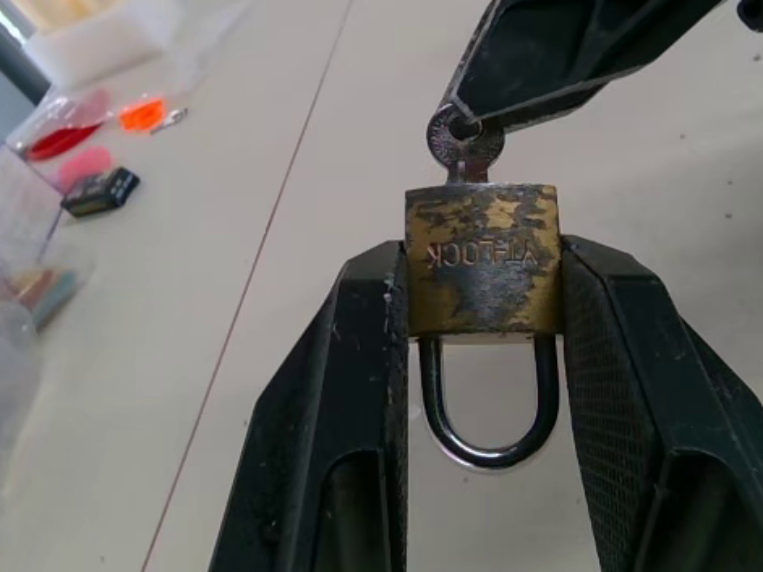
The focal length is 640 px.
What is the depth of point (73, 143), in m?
0.503
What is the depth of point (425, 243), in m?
0.095
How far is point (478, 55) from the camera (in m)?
0.095
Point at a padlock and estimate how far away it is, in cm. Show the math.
Position in the image: (483, 243)
Edges: (480, 184), (491, 469)
Apparent size = sqrt((491 - 480)^2 + (469 - 184)^2) = 285 px
Actual size: about 4.4 cm
Distance = focal length * actual size / apparent size = 640 * 4.4 / 285 = 9.9 cm
